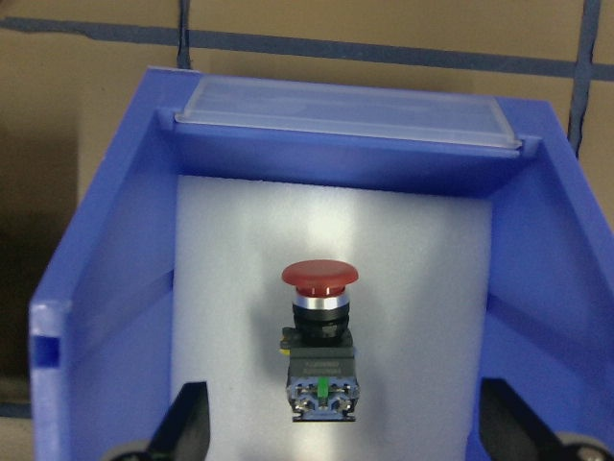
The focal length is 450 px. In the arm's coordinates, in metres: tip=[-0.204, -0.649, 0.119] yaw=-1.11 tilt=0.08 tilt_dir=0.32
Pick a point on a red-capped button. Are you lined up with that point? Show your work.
Red-capped button: at (317, 278)
Going straight down, the gripper lands at: (333, 347)
Offset right in the picture ≈ -0.006 m
Offset up in the picture ≈ 0.033 m
Picture right, in the arm's axes = (cos(yaw), sin(yaw)) = (cos(-1.11), sin(-1.11)) = (0.445, -0.896)
Picture up, in the arm's axes = (-sin(yaw), cos(yaw)) = (0.896, 0.445)
Move = offset right · picture right + offset up · picture up = -0.006 · (0.445, -0.896) + 0.033 · (0.896, 0.445) = (0.027, 0.020) m
Goal = tip + move = (-0.204, -0.649) + (0.027, 0.020) = (-0.177, -0.629) m
Distance to move = √(0.027² + 0.020²) = 0.034 m
Lined up (within 0.02 m)? 0.034 ≥ 0.02, so no
